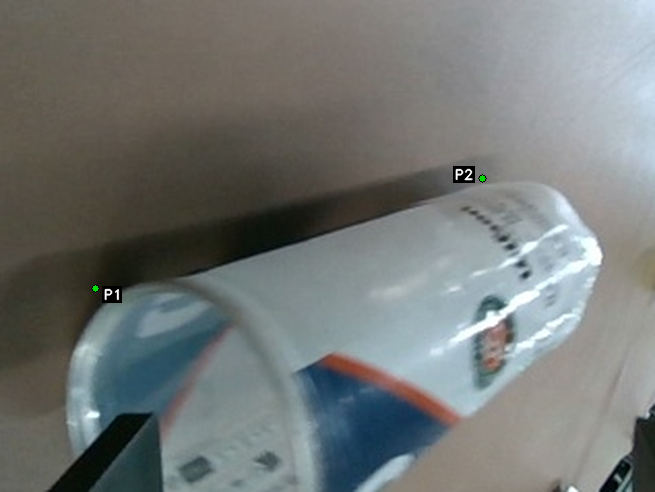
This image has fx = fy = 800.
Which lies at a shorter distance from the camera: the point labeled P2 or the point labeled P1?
point labeled P1
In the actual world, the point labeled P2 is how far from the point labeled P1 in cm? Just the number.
22
